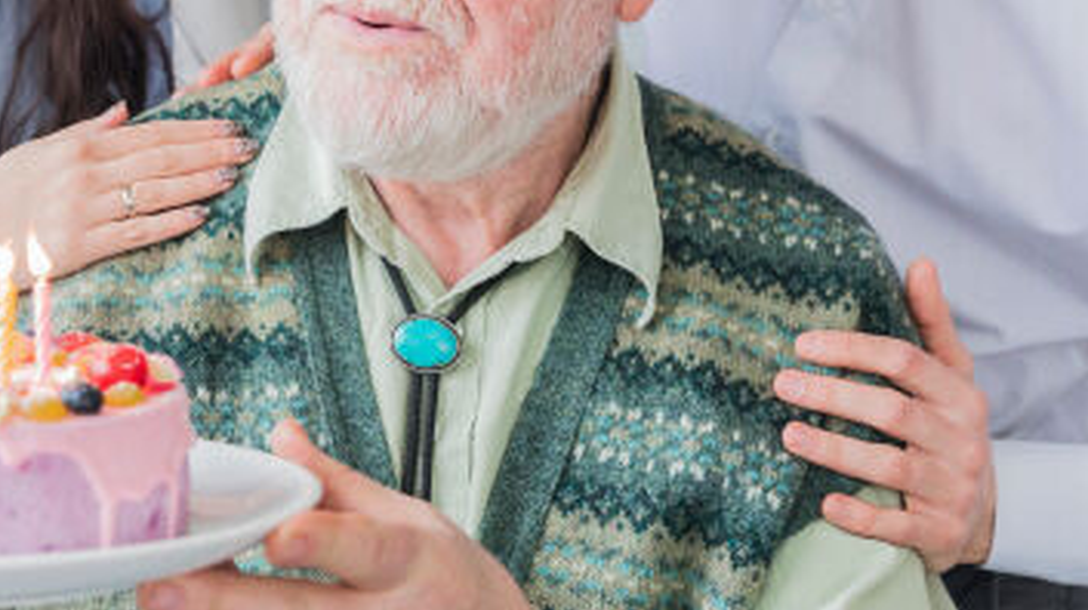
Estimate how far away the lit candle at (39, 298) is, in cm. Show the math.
Edge pixels: (35, 232), (46, 378)
Real size ≈ 7.5 cm
Size in pixels = √((46 − 35)² + (378 − 232)²) = 146 px
Focal length ≈ 2080 px
Depth = focal length × real size ÷ size in pixels = 2080 × 7.5 ÷ 146 = 106.8 cm
